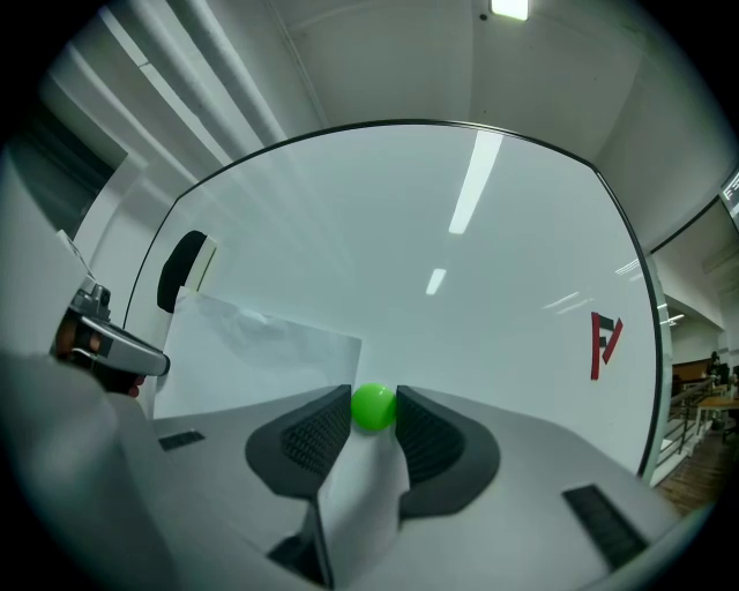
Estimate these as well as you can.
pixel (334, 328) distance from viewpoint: 12.6 cm
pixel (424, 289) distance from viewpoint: 12.4 cm
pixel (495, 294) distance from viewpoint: 11.2 cm
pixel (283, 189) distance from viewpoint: 20.1 cm
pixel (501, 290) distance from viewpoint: 11.3 cm
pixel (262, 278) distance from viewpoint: 15.6 cm
